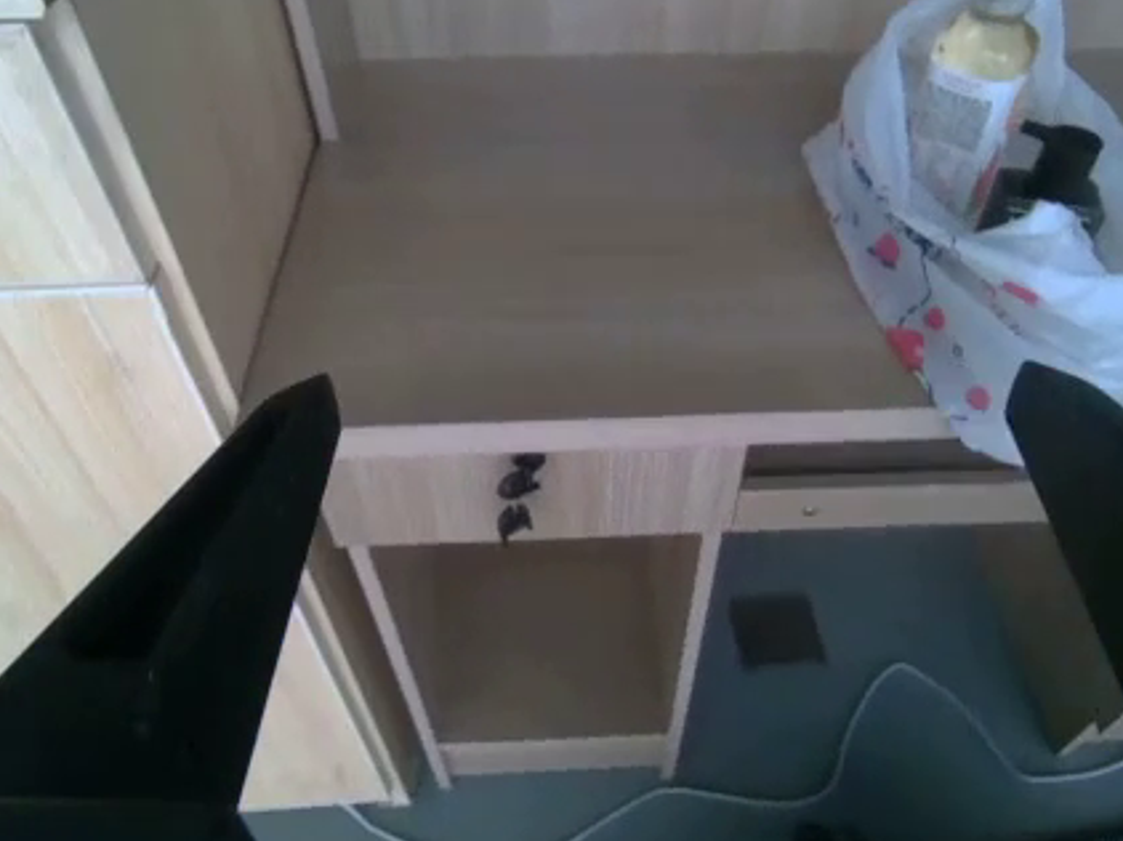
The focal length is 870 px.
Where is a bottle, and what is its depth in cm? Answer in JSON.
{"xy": [969, 105], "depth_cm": 53.6}
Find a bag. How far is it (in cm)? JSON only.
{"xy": [993, 299], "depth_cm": 46.1}
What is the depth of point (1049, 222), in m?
0.428
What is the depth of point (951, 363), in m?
0.502
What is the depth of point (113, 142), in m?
0.367
